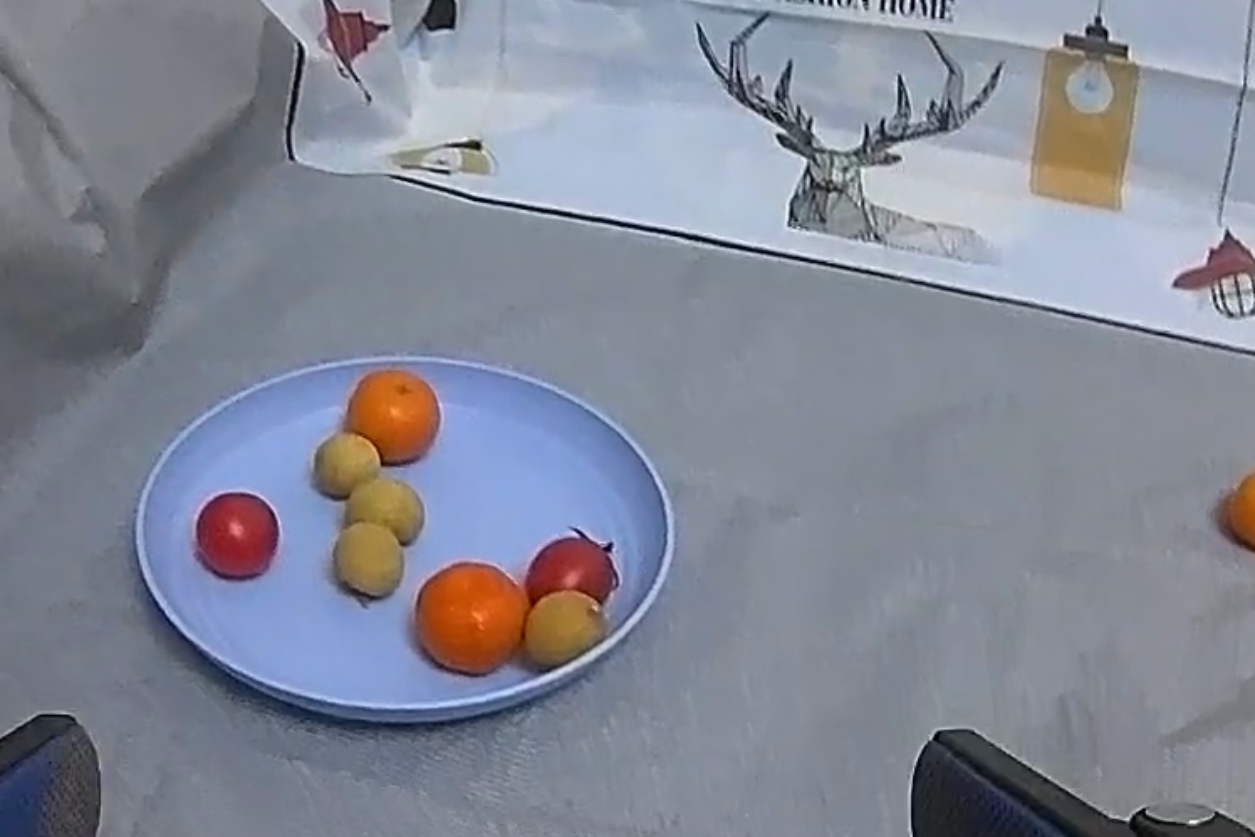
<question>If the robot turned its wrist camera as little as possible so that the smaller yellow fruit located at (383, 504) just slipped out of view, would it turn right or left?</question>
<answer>right</answer>
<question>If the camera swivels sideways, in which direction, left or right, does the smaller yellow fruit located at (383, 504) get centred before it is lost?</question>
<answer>left</answer>
